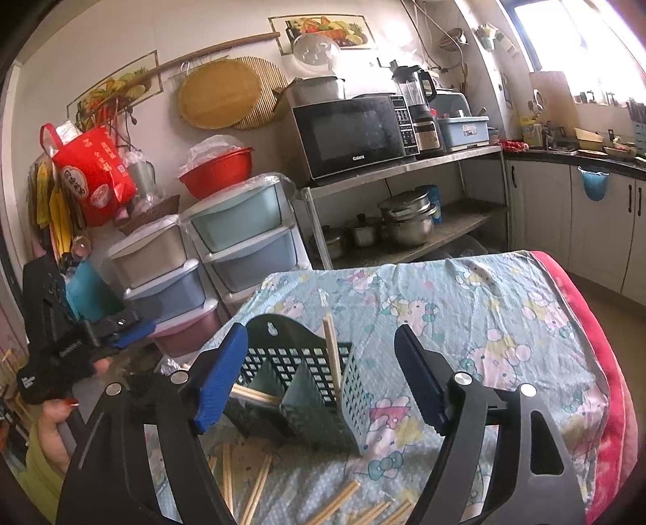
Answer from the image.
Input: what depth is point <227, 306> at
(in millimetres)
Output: 852 millimetres
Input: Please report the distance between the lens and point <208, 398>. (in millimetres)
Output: 67 millimetres
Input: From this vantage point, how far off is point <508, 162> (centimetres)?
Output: 99.2 centimetres
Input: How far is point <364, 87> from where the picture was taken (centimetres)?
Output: 103.8 centimetres
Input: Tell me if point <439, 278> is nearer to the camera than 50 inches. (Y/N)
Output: Y
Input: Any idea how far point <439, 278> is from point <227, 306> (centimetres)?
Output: 70.6 centimetres
